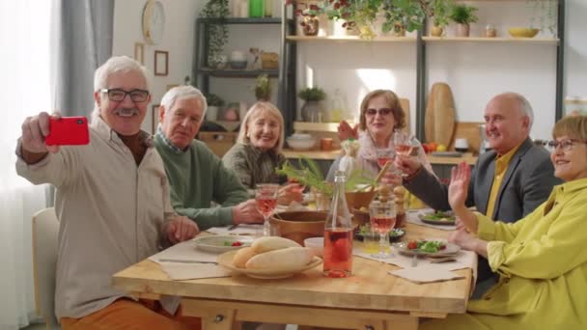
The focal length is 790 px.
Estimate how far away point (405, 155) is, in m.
3.330
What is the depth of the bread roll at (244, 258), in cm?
202.7
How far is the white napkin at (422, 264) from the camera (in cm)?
224.4
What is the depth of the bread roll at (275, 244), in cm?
205.1
